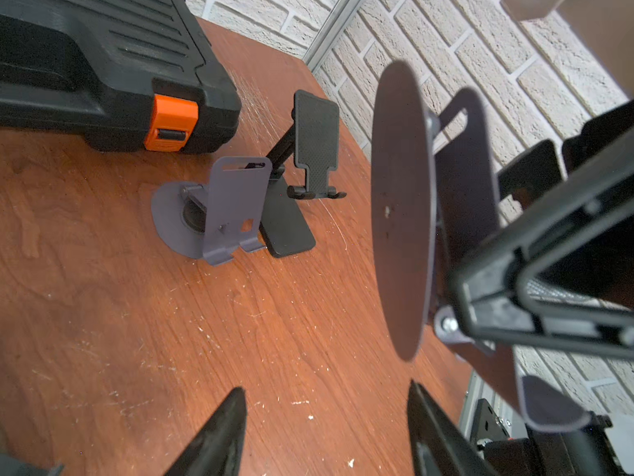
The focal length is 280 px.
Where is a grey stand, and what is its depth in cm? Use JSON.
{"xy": [207, 217], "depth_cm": 21.5}
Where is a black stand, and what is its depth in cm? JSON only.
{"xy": [309, 140], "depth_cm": 27.6}
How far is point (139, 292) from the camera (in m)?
0.210
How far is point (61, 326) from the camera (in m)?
0.174
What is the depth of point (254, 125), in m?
0.410
